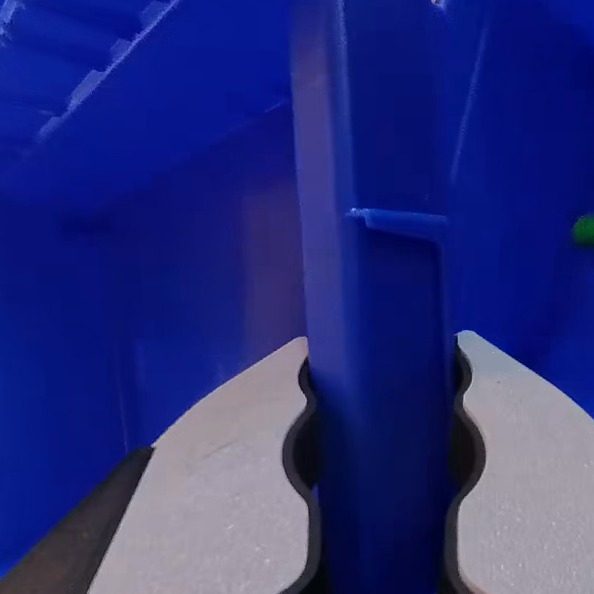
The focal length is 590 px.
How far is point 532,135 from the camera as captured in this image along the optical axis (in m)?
0.294

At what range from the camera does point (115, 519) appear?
3.20 inches

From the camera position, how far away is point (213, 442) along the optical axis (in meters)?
0.095

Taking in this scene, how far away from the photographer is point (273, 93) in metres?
0.196

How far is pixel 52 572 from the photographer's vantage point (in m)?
0.074

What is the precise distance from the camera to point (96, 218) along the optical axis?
1.169 ft

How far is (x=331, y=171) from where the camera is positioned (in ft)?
0.349

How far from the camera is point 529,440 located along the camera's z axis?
0.088 metres
